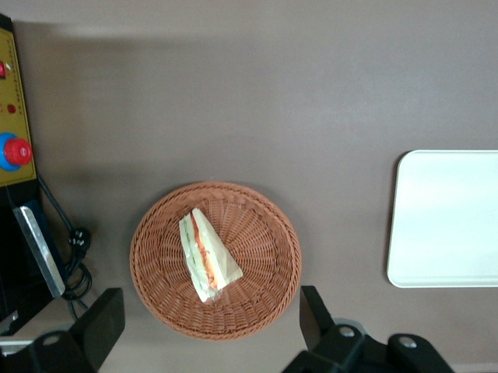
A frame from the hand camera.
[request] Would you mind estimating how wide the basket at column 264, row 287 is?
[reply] 11.4 in
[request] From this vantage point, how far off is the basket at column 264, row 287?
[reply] 22.3 in
